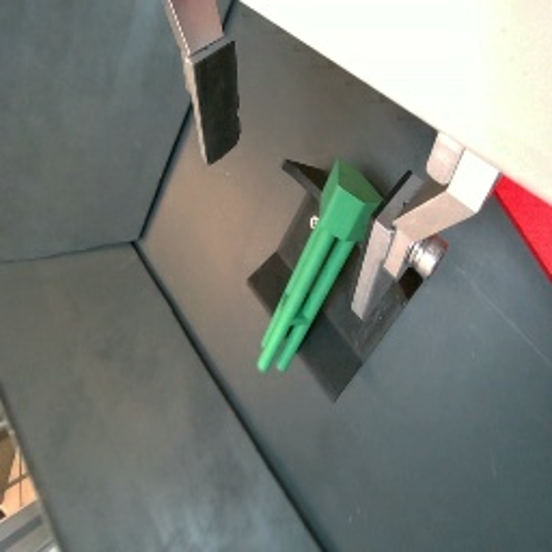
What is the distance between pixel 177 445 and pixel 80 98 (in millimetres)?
316

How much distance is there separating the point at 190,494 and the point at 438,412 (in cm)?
26.1

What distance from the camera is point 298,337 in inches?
11.58

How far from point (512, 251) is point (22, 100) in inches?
19.46

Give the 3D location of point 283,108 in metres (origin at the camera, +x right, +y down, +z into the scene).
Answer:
(0.014, -0.126, 0.338)

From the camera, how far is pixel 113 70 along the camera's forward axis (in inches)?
14.56

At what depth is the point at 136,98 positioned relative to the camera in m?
0.38

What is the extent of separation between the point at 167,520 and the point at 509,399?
33.6 centimetres

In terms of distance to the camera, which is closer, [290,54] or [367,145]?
[367,145]

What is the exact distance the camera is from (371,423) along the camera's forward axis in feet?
1.05

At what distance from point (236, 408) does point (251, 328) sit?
8.1cm

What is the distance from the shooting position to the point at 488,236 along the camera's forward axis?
10.16 inches

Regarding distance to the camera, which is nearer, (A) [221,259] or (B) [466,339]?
(B) [466,339]

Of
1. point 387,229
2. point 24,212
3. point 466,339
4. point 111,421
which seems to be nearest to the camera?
point 387,229

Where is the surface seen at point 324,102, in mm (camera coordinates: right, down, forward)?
(51, -123, 315)

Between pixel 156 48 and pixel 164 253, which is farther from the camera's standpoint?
pixel 164 253

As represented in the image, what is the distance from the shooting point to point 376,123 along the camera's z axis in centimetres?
29.3

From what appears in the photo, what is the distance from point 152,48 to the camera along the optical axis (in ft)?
1.19

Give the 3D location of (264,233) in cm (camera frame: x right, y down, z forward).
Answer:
(-0.6, -3.4, 36.2)

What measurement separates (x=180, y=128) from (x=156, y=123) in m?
0.03

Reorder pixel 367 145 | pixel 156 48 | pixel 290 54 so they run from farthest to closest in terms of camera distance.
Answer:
1. pixel 156 48
2. pixel 290 54
3. pixel 367 145

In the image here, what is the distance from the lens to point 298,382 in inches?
14.05

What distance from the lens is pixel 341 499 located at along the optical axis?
0.34 metres
